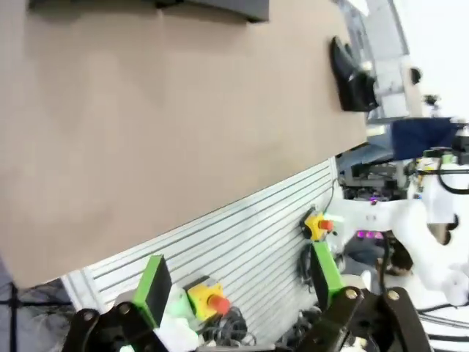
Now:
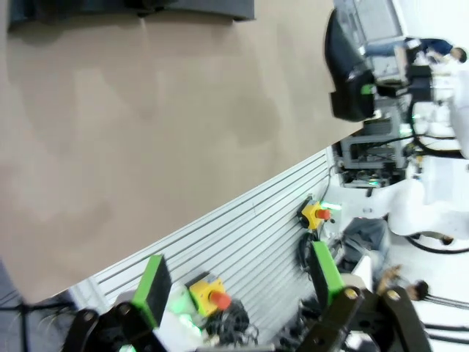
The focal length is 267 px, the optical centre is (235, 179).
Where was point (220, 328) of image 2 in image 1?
[217, 335]
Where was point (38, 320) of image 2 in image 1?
[28, 318]
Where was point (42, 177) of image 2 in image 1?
[46, 155]
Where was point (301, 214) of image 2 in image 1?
[304, 224]
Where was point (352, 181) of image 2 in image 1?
[353, 198]
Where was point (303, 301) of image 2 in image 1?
[303, 312]
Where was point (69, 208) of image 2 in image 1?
[71, 190]
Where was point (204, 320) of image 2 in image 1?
[201, 325]
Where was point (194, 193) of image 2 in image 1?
[200, 189]
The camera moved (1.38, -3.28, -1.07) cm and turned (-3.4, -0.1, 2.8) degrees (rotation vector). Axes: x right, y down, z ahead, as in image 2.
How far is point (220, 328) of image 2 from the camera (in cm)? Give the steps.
Same point in image 1: (217, 335)
Lens distortion: too large to triangulate
Estimated depth ≈ 65.0 cm
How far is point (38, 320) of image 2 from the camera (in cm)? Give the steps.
Same point in image 1: (28, 318)
Lens distortion: too large to triangulate
Estimated depth ≈ 89.6 cm
